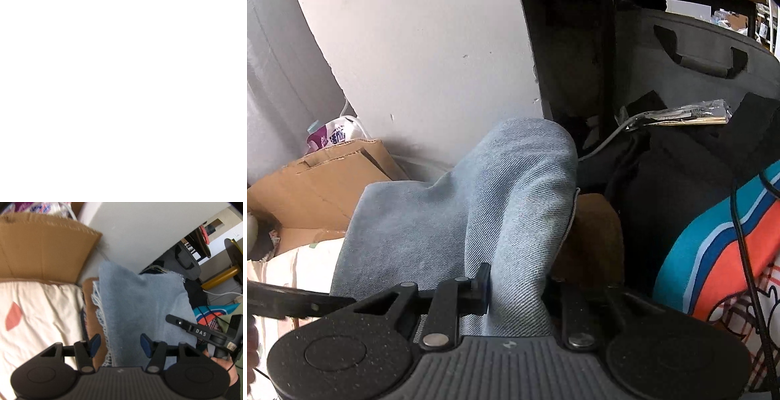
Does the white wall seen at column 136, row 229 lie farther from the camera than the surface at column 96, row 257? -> Nope
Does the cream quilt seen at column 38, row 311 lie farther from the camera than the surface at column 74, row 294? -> Nope
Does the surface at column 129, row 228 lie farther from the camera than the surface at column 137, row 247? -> Nope
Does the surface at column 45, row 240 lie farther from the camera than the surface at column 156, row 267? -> Nope
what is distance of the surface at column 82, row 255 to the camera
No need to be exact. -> Approximately 22 centimetres
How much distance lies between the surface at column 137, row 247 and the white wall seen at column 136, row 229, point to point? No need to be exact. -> Approximately 6 centimetres
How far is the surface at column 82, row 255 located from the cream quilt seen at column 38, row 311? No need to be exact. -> Approximately 18 centimetres
